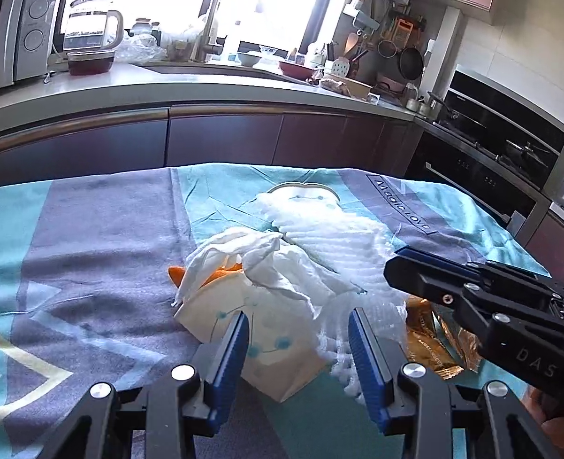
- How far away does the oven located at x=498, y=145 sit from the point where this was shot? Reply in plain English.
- Judging by eye, the oven located at x=498, y=145 is 135.1 cm from the camera.
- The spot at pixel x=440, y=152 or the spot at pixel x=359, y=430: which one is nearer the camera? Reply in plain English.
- Of the spot at pixel x=440, y=152 and the spot at pixel x=359, y=430, the lower depth value goes to the spot at pixel x=359, y=430.
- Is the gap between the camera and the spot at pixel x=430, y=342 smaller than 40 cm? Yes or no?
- yes
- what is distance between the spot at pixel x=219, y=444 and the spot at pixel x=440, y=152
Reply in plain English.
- The estimated distance from the spot at pixel x=440, y=152 to the spot at pixel x=219, y=444 is 171.1 cm.
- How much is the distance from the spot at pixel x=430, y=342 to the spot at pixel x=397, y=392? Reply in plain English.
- Between the spot at pixel x=430, y=342 and the spot at pixel x=397, y=392, the distance is 17.4 cm.
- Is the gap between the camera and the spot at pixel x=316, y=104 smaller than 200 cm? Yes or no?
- yes
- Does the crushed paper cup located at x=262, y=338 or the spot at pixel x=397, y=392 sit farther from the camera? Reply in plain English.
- Of the crushed paper cup located at x=262, y=338 and the spot at pixel x=397, y=392, the one sitting further away is the crushed paper cup located at x=262, y=338.
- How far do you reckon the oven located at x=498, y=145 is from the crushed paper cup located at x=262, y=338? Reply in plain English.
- The distance separating the oven located at x=498, y=145 and the crushed paper cup located at x=262, y=338 is roughly 189.2 cm.
